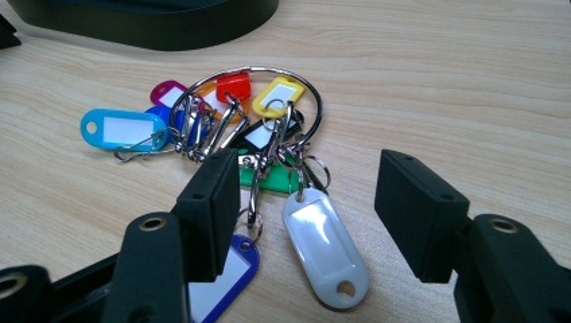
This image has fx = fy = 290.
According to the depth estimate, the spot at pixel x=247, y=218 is 131 millimetres from the camera.
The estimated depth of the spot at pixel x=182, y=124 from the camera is 167 millimetres.
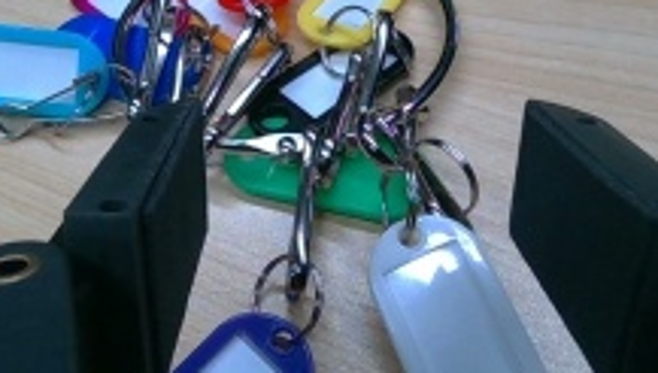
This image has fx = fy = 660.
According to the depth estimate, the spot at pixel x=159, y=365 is 76 millimetres from the camera.
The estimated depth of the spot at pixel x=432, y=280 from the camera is 122 millimetres.
